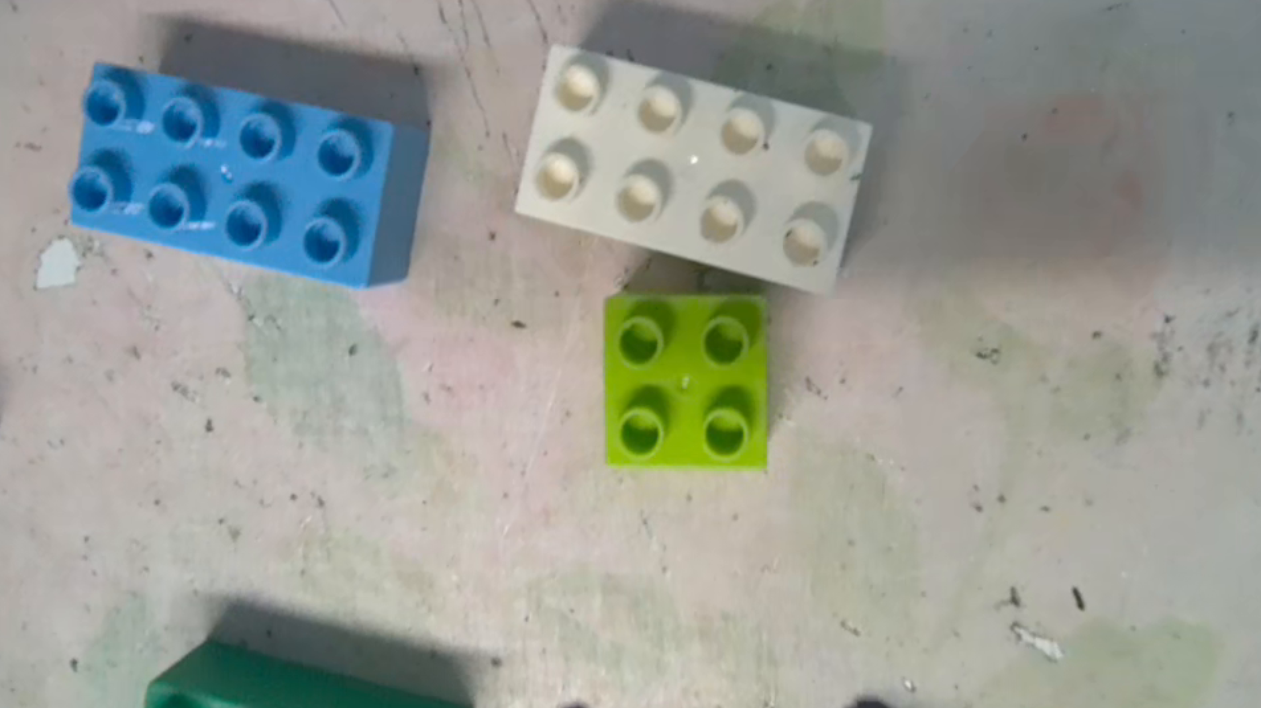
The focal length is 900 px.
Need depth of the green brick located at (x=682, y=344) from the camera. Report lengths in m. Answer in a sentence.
The green brick located at (x=682, y=344) appears at a camera distance of 0.176 meters.
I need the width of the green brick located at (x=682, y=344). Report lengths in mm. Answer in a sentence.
The real-world width of the green brick located at (x=682, y=344) is close to 31 millimeters.
